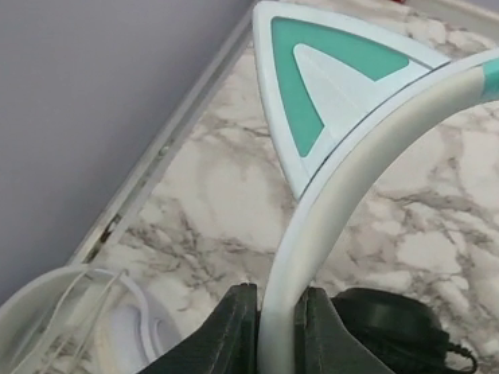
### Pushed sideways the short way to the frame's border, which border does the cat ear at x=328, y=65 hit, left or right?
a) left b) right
b

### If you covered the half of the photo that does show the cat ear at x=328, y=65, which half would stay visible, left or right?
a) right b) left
b

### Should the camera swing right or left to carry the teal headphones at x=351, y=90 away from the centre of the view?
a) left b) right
a

